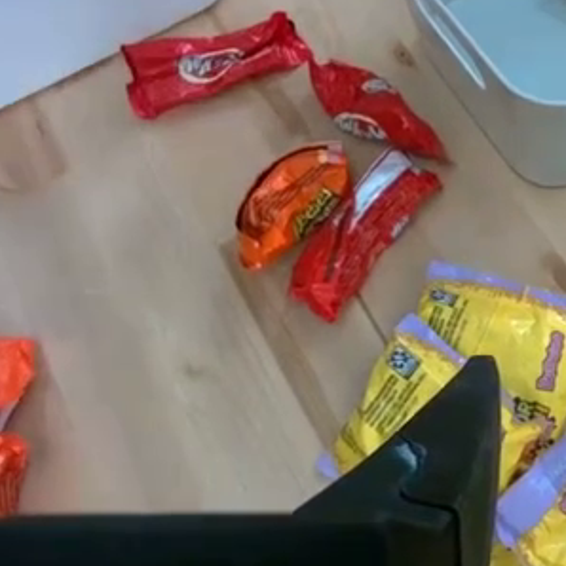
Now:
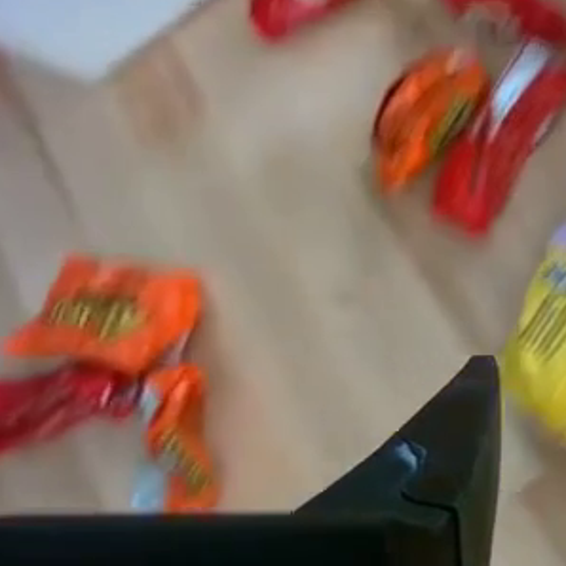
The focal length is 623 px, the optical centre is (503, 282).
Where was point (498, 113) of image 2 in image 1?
[360, 206]
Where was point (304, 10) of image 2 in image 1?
[182, 94]
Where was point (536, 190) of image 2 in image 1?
[389, 281]
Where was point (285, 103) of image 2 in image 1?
[153, 178]
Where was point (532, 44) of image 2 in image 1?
[396, 150]
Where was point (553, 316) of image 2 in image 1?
[395, 396]
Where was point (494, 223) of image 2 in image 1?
[348, 308]
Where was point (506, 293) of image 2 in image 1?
[353, 374]
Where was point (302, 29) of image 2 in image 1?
[178, 112]
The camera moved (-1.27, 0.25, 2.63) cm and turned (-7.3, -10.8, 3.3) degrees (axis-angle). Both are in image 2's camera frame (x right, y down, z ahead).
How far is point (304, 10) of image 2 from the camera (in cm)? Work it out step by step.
In image 1: (182, 94)
Lens distortion: small
With the camera's turn undone = (182, 94) rotated by (7.3, 10.8, -3.3) degrees = (297, 37)
Parallax in y = 37 - 10 = 27 px
Pixels from centre = 37 - 282 = -245 px
Depth = (focal length * move down - pixels from centre * move ahead) / parallax = (623 * 0.25 - (-245) * 2.63) / 27 = (155.75 - (-644.35)) / 27 = 800.1 / 27 = 29.6 cm
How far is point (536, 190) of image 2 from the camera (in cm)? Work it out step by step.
In image 1: (389, 281)
Lens distortion: small
With the camera's turn undone = (389, 281) rotated by (7.3, 10.8, -3.3) degrees = (505, 205)
Parallax in x = 505 - 536 = -31 px
Pixels from centre = 505 - 503 = 2 px
Depth = (focal length * move right - pixels from centre * move ahead) / parallax = (623 * (-1.27) - 2 * 2.63) / (-31) = (-791.21 - 5.26) / (-31) = -796.47 / (-31) = 25.7 cm
